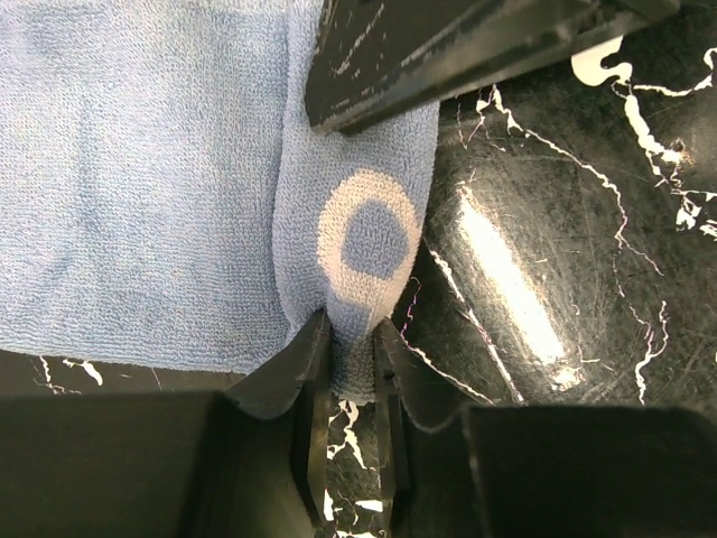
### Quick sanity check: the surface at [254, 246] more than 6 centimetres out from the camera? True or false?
True.

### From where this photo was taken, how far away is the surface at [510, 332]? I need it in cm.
Roughly 15.3 centimetres.

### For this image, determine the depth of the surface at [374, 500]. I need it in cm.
Roughly 16.9 centimetres.

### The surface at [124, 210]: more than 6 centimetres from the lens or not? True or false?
True.

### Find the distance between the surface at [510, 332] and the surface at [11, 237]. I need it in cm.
Roughly 17.3 centimetres.

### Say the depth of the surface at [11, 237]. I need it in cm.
Roughly 14.5 centimetres.

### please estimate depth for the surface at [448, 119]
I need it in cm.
Roughly 14.4 centimetres.

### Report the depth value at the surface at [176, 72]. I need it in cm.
Roughly 13.4 centimetres.

